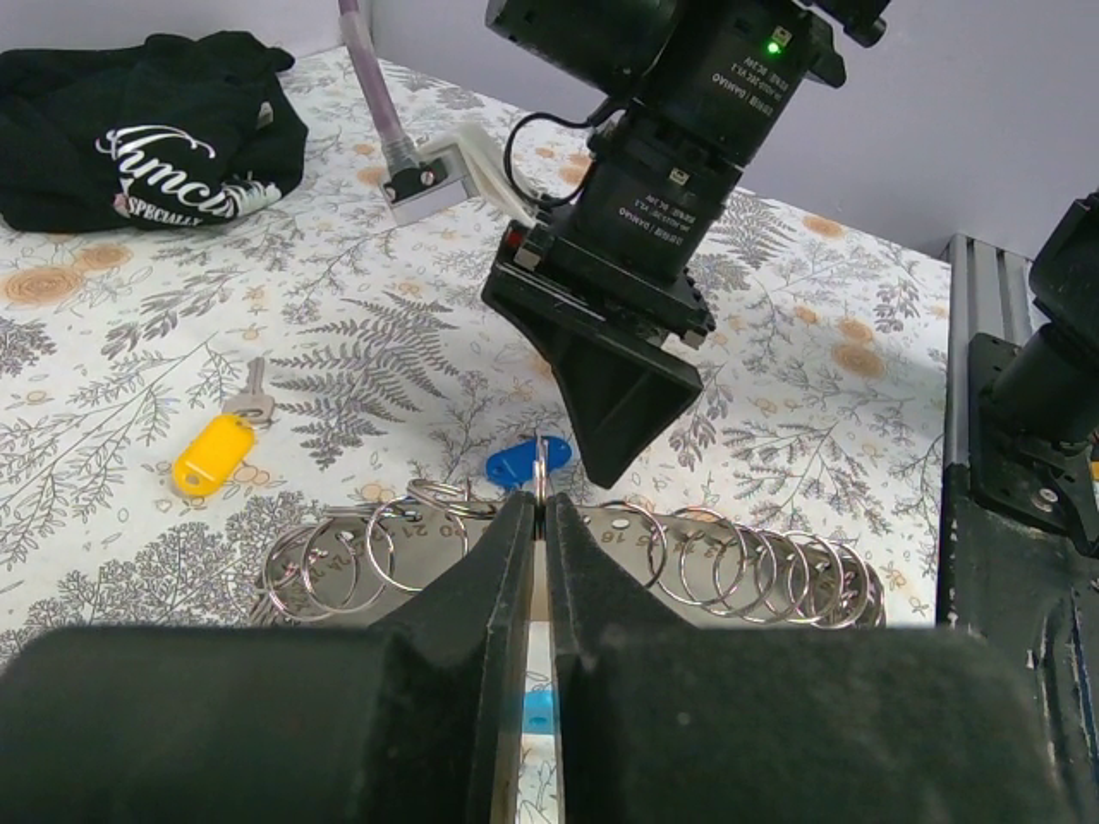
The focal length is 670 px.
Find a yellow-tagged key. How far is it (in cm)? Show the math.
Location: (215, 454)
Endpoints: (183, 491), (244, 419)
Apparent size = sqrt((244 - 183)**2 + (491 - 419)**2) = 94 px
Real size ~ 4.6 cm
Distance from the camera = focal length * real size / apparent size = 670 * 4.6 / 94 = 32.8 cm
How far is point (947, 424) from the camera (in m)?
0.442
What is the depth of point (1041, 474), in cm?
40.2
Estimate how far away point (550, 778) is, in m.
0.242
